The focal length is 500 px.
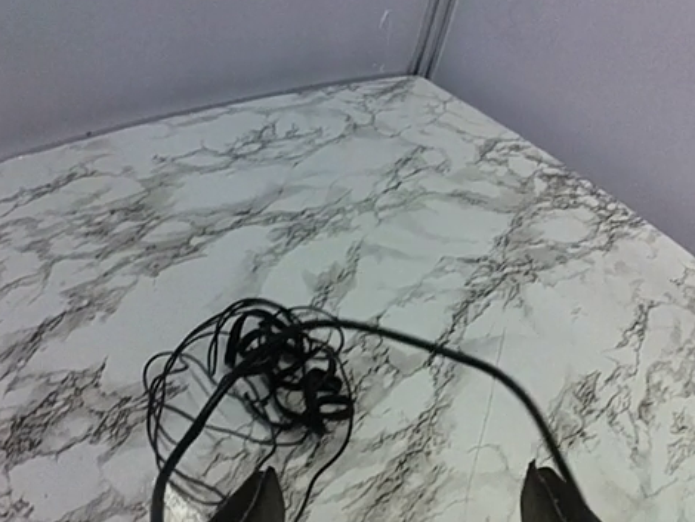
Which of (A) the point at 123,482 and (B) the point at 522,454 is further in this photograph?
(B) the point at 522,454

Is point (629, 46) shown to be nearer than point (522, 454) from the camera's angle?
No

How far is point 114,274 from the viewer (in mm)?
349

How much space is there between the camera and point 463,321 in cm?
37.8

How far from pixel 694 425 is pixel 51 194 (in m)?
0.59

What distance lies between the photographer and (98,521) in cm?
22.1

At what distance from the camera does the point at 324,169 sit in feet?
1.64

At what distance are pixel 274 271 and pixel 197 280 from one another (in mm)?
60

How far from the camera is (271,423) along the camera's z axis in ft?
0.94

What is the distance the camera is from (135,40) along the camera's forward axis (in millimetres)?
467

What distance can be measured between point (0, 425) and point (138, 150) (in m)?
0.31

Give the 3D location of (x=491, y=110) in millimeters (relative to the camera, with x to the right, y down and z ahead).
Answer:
(227, -239, 744)

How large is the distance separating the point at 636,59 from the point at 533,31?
164mm

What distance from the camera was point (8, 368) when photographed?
27.1 cm

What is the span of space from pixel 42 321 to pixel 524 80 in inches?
26.92

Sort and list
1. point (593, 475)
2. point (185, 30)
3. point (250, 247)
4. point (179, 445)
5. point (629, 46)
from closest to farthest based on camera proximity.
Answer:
point (179, 445)
point (593, 475)
point (250, 247)
point (185, 30)
point (629, 46)

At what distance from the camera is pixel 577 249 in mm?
479

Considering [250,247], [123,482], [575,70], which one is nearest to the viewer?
[123,482]

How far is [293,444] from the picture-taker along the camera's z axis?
280 mm

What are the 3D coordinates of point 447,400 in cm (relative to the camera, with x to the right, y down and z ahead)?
(6.5, 9.3, 32.0)

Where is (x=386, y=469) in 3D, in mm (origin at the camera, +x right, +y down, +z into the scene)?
(21, 123, 277)

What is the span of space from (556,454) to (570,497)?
0.850 ft

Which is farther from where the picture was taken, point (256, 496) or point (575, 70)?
point (575, 70)
